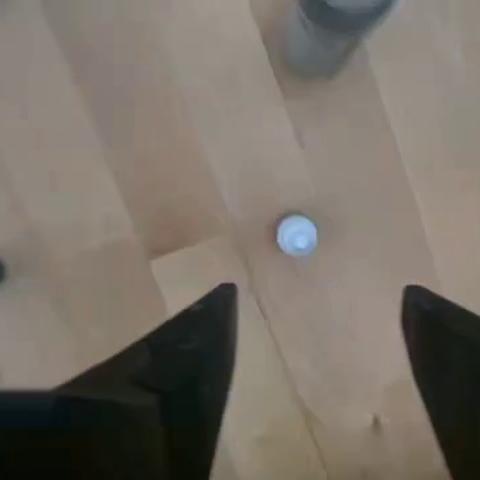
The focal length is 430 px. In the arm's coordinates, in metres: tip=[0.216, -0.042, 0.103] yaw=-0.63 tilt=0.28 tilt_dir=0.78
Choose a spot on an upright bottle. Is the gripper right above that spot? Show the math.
Upright bottle: pixel (296, 236)
Going straight down, the gripper lands at: (295, 260)
Error right in the picture ~ 0.000 m
Error up in the picture ~ 0.012 m
Picture right, in the arm's axes = (cos(yaw), sin(yaw)) = (cos(-0.63), sin(-0.63)) = (0.808, -0.589)
Picture up, in the arm's axes = (-sin(yaw), cos(yaw)) = (0.589, 0.808)
Move = error right * picture right + error up * picture up = 0.000 * (0.808, -0.589) + 0.012 * (0.589, 0.808) = (0.007, 0.010) m
Goal = tip + move = (0.216, -0.042) + (0.007, 0.010) = (0.223, -0.032) m
Length of the move = sqrt(0.007**2 + 0.010**2) = 0.012 m
Lined up (within 0.02 m)? 0.012 < 0.02, so yes
